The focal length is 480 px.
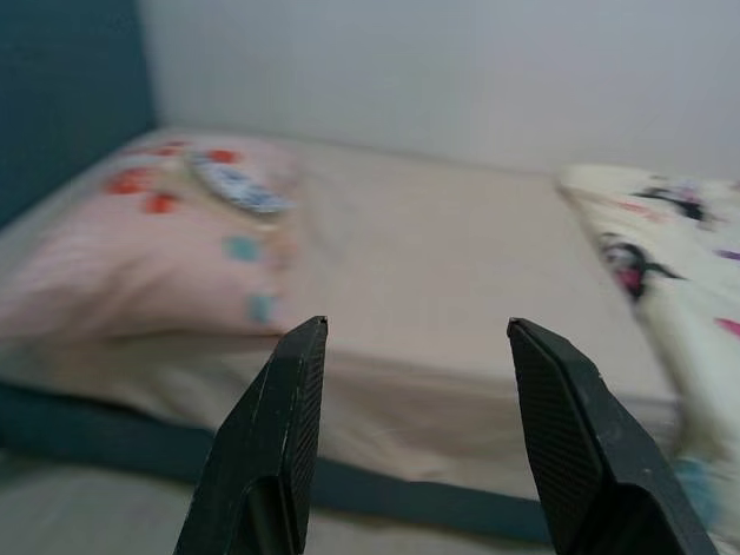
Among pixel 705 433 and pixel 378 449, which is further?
pixel 378 449

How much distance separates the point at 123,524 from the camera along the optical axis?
88.6cm

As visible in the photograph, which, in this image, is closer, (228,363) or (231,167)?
(228,363)

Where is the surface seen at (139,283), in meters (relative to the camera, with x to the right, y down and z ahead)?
(-0.313, 0.008, 0.653)

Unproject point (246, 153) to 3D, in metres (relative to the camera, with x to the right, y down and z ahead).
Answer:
(-0.243, -0.246, 0.949)

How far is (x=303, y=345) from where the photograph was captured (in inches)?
3.64

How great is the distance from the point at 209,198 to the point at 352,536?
66.7 cm

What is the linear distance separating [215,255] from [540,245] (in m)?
0.672

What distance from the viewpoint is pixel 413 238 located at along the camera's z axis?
995mm

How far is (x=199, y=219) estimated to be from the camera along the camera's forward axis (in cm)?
72.3

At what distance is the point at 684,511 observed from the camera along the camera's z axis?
0.061 metres

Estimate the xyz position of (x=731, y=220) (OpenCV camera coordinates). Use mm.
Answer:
(847, -133, 1113)

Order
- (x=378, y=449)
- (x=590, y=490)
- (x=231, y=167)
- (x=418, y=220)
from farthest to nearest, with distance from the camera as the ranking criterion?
(x=418, y=220)
(x=231, y=167)
(x=378, y=449)
(x=590, y=490)

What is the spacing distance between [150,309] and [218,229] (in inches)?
5.95

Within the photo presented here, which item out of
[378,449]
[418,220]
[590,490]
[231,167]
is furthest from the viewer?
[418,220]

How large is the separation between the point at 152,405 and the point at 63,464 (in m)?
0.338

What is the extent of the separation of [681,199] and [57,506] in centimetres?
150.5

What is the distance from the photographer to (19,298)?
2.052ft

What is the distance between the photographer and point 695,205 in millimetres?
1149

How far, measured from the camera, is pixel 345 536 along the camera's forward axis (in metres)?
0.903

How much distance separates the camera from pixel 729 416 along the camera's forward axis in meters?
0.627

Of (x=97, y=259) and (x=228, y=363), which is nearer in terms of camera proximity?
(x=97, y=259)

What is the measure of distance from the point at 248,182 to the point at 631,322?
0.713 m
